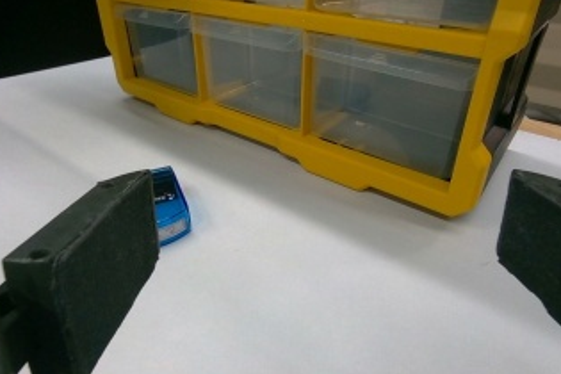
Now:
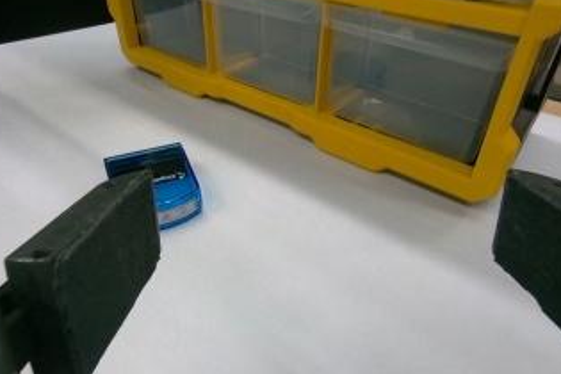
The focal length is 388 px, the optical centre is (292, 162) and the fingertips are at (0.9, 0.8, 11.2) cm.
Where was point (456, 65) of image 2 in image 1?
[429, 86]
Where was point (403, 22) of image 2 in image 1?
[377, 48]
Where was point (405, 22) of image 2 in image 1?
[379, 48]
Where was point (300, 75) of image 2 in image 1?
[287, 101]
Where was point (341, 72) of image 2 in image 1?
[325, 96]
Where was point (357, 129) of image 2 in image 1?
[340, 150]
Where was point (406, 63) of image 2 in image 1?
[388, 87]
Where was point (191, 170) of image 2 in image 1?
[180, 191]
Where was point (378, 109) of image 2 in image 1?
[362, 131]
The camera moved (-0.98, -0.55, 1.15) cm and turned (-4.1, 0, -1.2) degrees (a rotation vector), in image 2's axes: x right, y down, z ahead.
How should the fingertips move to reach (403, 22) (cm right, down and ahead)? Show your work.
In image 1: (377, 48)
Lens distortion: small
Without the rotation = (377, 48) rotated by (4.1, 0, 1.2) degrees = (382, 19)
Shift in x = 382 - 403 = -21 px
Pixels from centre = 382 - 292 = 90 px
Depth = (focal length * move right - pixels from centre * move ahead) / shift = (388 * (-0.98) - 90 * 1.15) / (-21) = (-380.24 - 103.5) / (-21) = -483.74 / (-21) = 23.0 cm
Right of the camera = (x - centre x) * depth / focal length = (403 - 292) * 23.0 / 388 = 6.6 cm
Down from the camera = (y - centre y) * depth / focal length = (22 - 162) * 23.0 / 388 = -8.3 cm
From the fingertips = (right, down, depth) - fingertips = (6.6, -8.3, 23.0) - (0.9, 0.8, 11.2) = (5.7, -9.1, 11.8) cm
Is that point where the fingertips would close? no
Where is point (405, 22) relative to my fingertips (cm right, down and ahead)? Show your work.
In image 1: (379, 48)
Lens distortion: small
Without the rotation = (379, 48) rotated by (4.1, 0, 1.2) degrees = (384, 19)
Shift in x = 384 - 405 = -21 px
Pixels from centre = 384 - 292 = 92 px
Depth = (focal length * move right - pixels from centre * move ahead) / shift = (388 * (-0.98) - 92 * 1.15) / (-21) = (-380.24 - 105.8) / (-21) = -486.04 / (-21) = 23.1 cm
Right of the camera = (x - centre x) * depth / focal length = (405 - 292) * 23.1 / 388 = 6.7 cm
Down from the camera = (y - centre y) * depth / focal length = (22 - 162) * 23.1 / 388 = -8.3 cm
From the fingertips = (right, down, depth) - fingertips = (6.7, -8.3, 23.1) - (0.9, 0.8, 11.2) = (5.8, -9.1, 11.9) cm
Is that point where the fingertips would close? no
